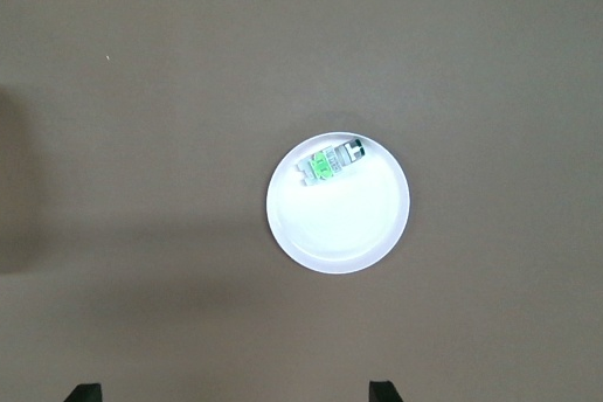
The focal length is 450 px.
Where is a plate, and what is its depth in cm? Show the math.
Pixel: (346, 229)
Endpoints: (265, 203), (409, 203)
Size in pixels = 409 - 265 = 144 px
Physical size ≈ 18.5 cm
Depth = focal length * physical size / size in pixels = 450 * 18.5 / 144 = 57.8 cm
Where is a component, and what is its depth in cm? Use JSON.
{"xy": [331, 163], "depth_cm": 56.4}
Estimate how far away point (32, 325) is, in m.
0.645
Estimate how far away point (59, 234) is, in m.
0.622
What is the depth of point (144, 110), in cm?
59.1
